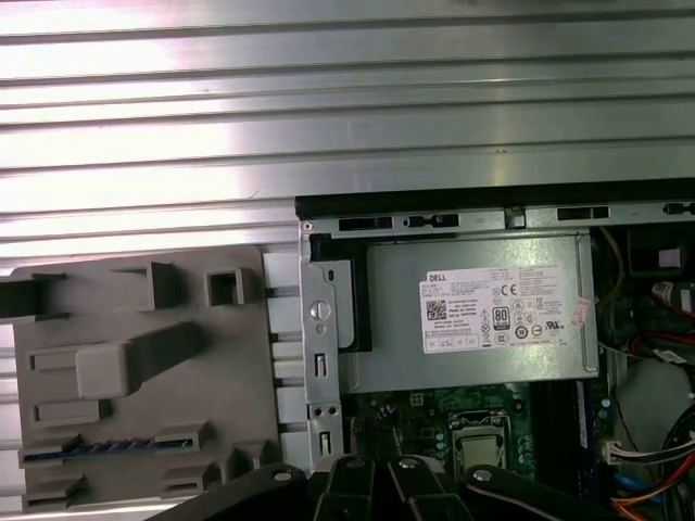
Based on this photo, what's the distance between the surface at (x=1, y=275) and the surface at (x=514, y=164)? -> 18.5 inches
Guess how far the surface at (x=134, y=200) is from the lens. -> 15.0 inches
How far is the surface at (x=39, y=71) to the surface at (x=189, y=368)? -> 11.8 inches
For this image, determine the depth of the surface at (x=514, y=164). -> 15.3 inches
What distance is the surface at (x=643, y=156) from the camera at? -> 15.4 inches
